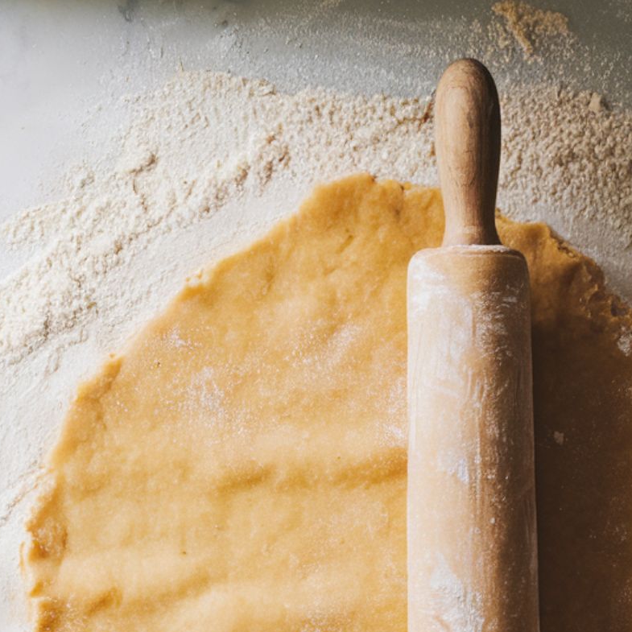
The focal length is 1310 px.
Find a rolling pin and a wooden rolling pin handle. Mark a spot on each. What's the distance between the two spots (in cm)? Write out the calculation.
Rolling pin: pixel (474, 458), depth ≈ 56.2 cm
Wooden rolling pin handle: pixel (468, 152), depth ≈ 57.4 cm
Gap across the image ≈ 13.4 cm
Depth gap = 57.4 − 56.2 = 1.2 cm
Total distance = √(gap across the image² + depth gap²) = √(13.4² + 1.2²) = 13.5 cm
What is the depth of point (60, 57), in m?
0.66
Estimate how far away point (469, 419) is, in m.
0.56
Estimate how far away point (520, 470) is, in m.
0.57
